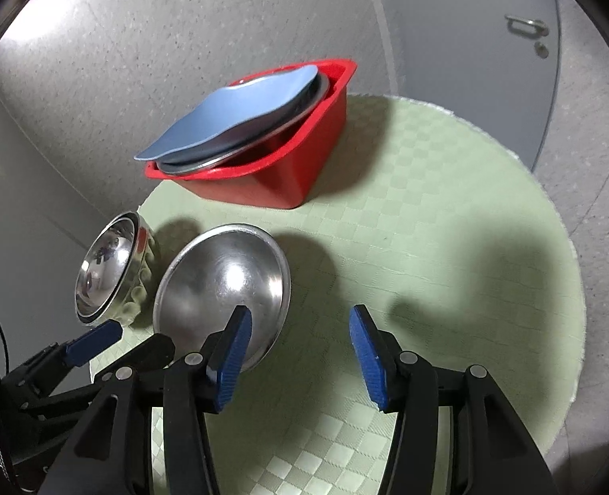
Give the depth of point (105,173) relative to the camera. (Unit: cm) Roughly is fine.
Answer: 100 cm
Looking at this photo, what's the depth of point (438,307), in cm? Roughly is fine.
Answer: 15 cm
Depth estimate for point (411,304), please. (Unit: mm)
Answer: 155 mm
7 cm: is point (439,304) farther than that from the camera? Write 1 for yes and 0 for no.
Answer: 1
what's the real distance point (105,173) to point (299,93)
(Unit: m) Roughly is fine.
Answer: 1.41 m
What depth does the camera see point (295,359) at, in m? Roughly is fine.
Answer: 0.16 m
